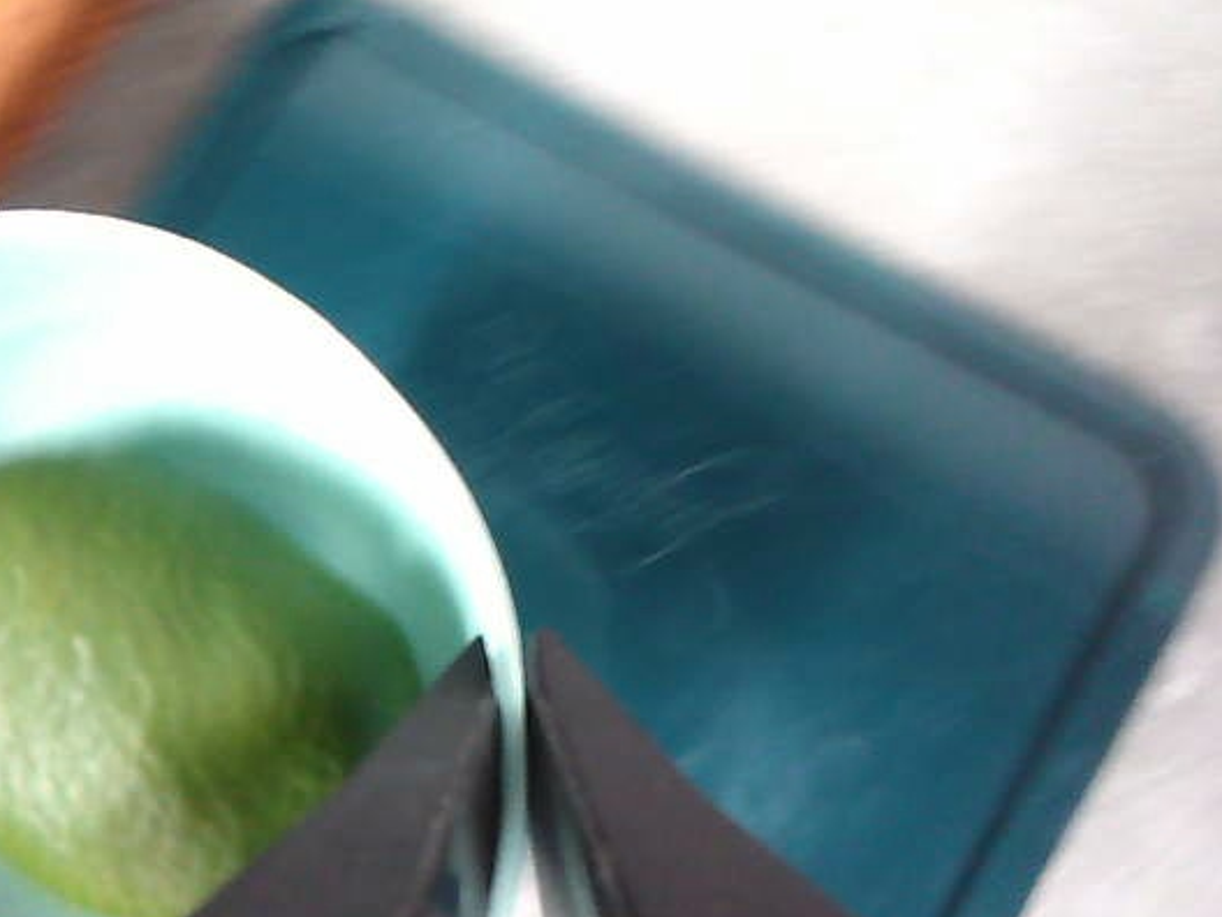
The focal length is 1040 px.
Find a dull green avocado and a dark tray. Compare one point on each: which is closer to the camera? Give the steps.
Dull green avocado: at (91, 654), depth ≈ 12.8 cm
Dark tray: at (873, 549), depth ≈ 24.4 cm
Comparison: 12.8 < 24.4
Answer: dull green avocado
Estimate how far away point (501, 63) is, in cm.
27.4
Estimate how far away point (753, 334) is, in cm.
25.5
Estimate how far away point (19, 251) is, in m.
0.123
